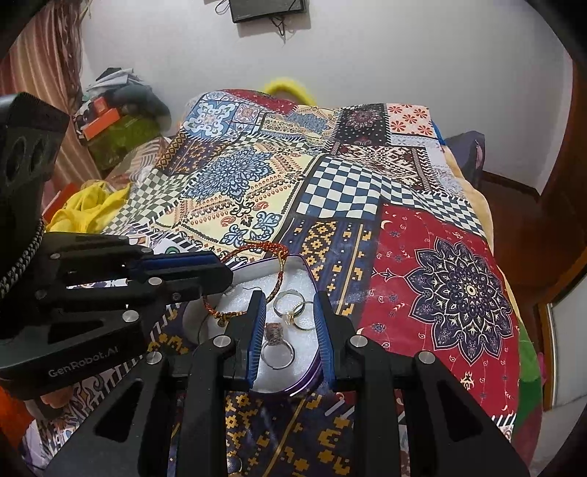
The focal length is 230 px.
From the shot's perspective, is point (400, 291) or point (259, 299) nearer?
point (259, 299)

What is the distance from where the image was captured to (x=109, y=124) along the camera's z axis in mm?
994

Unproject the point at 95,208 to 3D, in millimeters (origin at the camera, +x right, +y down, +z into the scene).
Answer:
(-567, -101, 495)

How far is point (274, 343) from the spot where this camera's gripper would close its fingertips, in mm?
27

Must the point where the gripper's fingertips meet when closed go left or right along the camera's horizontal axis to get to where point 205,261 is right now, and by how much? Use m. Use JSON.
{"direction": "left", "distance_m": 0.048}

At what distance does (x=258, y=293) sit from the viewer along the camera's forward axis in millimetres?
116

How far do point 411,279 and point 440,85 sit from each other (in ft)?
4.44

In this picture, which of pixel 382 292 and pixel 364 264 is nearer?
pixel 382 292

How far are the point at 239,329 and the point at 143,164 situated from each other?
105.4 cm

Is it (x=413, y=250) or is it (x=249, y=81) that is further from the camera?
(x=249, y=81)

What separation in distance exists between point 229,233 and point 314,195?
0.10 meters

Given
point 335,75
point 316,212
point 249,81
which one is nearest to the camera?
point 316,212

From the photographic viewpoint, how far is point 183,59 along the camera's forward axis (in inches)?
39.66

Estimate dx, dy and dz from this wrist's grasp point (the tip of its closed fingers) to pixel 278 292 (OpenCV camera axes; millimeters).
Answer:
(-6, -2, 28)

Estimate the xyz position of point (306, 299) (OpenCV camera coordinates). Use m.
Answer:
(0.014, 0.038, 0.148)

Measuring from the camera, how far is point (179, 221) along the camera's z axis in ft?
0.79

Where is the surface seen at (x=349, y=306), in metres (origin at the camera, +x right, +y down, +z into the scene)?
(0.047, 0.048, 0.161)

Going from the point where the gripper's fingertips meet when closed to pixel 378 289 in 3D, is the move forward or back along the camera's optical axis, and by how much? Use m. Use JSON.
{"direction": "forward", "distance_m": 0.034}

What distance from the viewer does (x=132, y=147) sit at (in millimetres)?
1212

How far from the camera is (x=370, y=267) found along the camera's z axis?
0.584 feet

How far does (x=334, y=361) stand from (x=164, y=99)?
186.0 cm

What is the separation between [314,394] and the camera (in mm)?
120

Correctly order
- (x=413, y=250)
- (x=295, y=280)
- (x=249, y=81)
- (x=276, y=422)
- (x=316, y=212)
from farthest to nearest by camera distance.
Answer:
(x=249, y=81), (x=316, y=212), (x=413, y=250), (x=295, y=280), (x=276, y=422)

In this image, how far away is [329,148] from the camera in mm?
458

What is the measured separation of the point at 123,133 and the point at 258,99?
3.913 feet

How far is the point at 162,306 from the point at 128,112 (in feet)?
5.62

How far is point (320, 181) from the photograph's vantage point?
0.26 m
